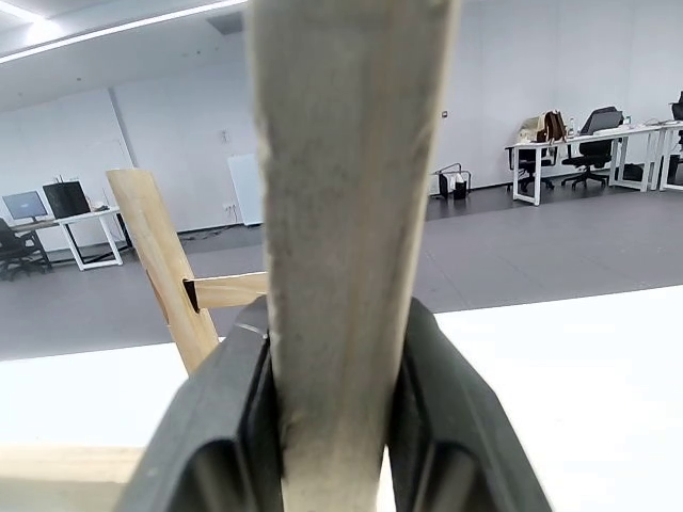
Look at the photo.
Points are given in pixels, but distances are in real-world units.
distance from the spot at pixel (358, 18) to the spot at pixel (364, 428) is roughly 7cm
The range from the camera to the spot at pixel (378, 406) is 6cm.
The depth at the spot at pixel (358, 18) is 4cm.
The depth of the spot at pixel (617, 299) exceeds that of the spot at pixel (302, 485) by 29cm.
